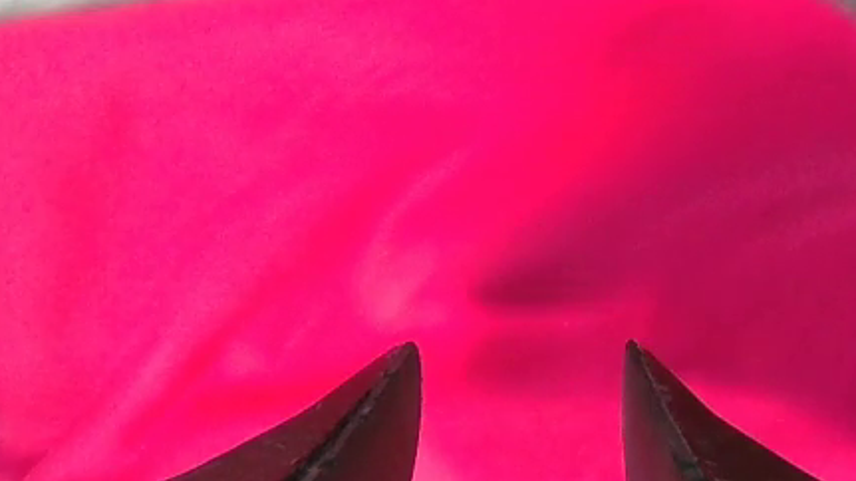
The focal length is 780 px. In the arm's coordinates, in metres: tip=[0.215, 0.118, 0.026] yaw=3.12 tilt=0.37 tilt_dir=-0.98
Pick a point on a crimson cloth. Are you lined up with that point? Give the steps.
Crimson cloth: pixel (179, 209)
Spot straight below the gripper: (536, 321)
Gap right in the image ~ -0.075 m
Gap up in the image ~ 0.019 m
Image right, in the arm's axes = (cos(yaw), sin(yaw)) = (cos(3.12), sin(3.12)) = (-1.000, 0.022)
Image up, in the arm's axes = (-sin(yaw), cos(yaw)) = (-0.022, -1.000)
Move = gap right * image right + gap up * image up = -0.075 * (-1.000, 0.022) + 0.019 * (-0.022, -1.000) = (0.075, -0.021) m
Goal = tip + move = (0.215, 0.118) + (0.075, -0.021) = (0.290, 0.097) m
Length of the move = sqrt(0.075**2 + (-0.021)**2) = 0.078 m
Lined up (within 0.02 m)? 0.078 >= 0.02, so no
